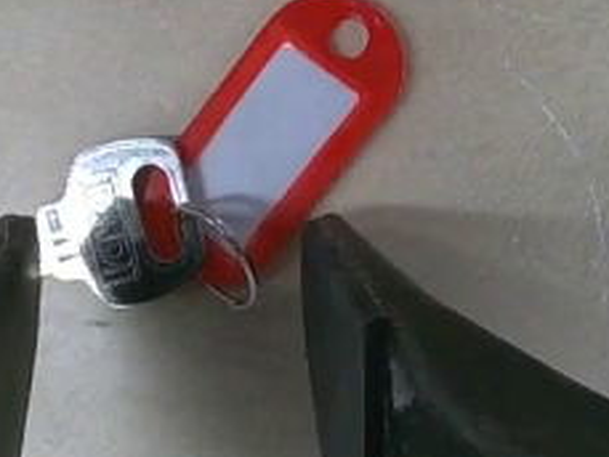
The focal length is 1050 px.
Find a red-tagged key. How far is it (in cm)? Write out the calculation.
Position in the image: (315, 81)
Edges: (215, 214), (376, 6)
Apparent span = √((376 − 215)² + (214 − 6)²) = 263 px
Real span ≈ 3.8 cm
Distance from the camera = focal length × real span / apparent span = 1050 × 3.8 / 263 = 15.2 cm
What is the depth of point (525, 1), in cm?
14.7
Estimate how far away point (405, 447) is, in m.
0.088
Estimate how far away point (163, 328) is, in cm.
16.0
